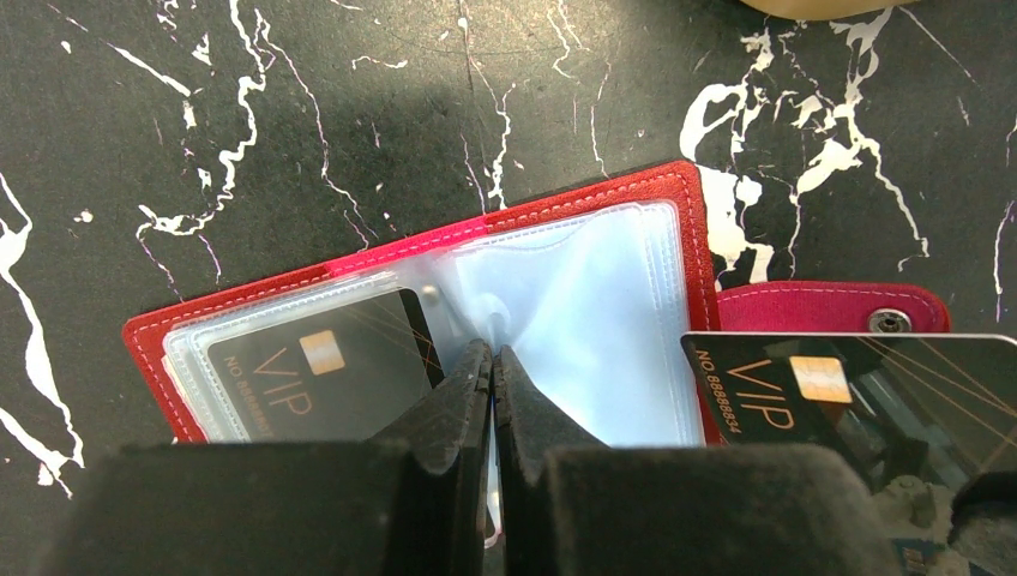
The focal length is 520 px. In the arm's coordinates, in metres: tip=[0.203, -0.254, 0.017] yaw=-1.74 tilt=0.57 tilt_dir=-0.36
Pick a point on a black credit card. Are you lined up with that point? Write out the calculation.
Black credit card: at (323, 375)
Going straight down, the gripper lands at: (489, 350)
Error right in the picture ≈ -0.048 m
Error up in the picture ≈ -0.004 m
Picture right, in the arm's axes = (cos(yaw), sin(yaw)) = (cos(-1.74), sin(-1.74)) = (-0.168, -0.986)
Picture up, in the arm's axes = (-sin(yaw), cos(yaw)) = (0.986, -0.168)
Move = error right × picture right + error up × picture up = -0.048 × (-0.168, -0.986) + (-0.004) × (0.986, -0.168) = (0.004, 0.048) m
Target = tip + move = (0.203, -0.254) + (0.004, 0.048) = (0.207, -0.206) m
Distance to move = √(0.004² + 0.048²) = 0.048 m
Lined up (within 0.02 m)? 0.048 ≥ 0.02, so no
